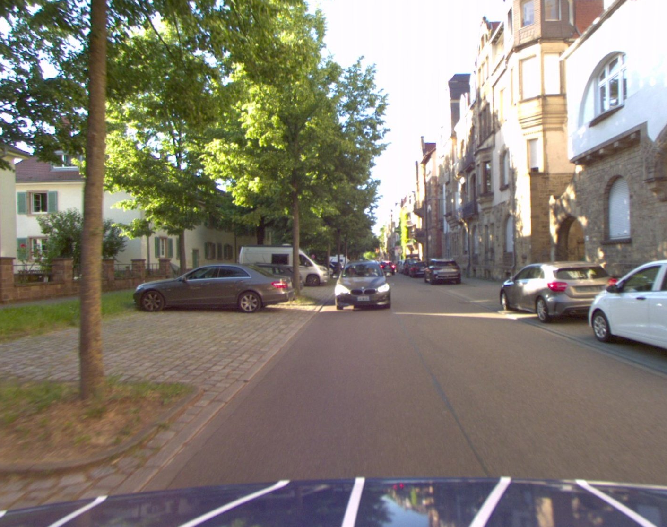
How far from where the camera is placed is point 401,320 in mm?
12140

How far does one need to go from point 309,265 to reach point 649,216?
1776 cm

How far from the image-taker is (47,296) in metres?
17.1

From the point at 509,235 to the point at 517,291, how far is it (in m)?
13.6

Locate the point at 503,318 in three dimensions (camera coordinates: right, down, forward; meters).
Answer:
(4.97, 1.60, 12.11)

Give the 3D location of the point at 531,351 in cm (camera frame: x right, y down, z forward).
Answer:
(370, 162, 774)

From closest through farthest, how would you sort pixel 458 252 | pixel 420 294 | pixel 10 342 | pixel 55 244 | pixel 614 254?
pixel 10 342 → pixel 614 254 → pixel 420 294 → pixel 55 244 → pixel 458 252

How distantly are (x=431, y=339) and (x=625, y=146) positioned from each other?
8687 millimetres

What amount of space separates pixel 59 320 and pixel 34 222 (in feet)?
68.7

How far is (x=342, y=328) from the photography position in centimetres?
1111

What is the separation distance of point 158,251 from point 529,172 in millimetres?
22857

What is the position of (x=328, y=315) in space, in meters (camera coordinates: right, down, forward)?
(-0.09, 1.63, 13.58)

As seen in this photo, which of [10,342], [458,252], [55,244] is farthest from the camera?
[458,252]

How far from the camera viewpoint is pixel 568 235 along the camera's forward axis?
17.0 metres

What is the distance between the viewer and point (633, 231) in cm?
1215

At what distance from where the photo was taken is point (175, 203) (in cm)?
2264

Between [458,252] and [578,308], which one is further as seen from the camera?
[458,252]

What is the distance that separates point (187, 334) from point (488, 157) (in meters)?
22.4

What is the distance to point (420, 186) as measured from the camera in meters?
58.4

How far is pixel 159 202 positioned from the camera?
61.5 feet

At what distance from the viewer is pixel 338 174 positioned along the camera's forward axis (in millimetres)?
16249

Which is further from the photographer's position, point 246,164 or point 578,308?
point 246,164

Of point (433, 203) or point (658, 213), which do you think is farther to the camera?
point (433, 203)
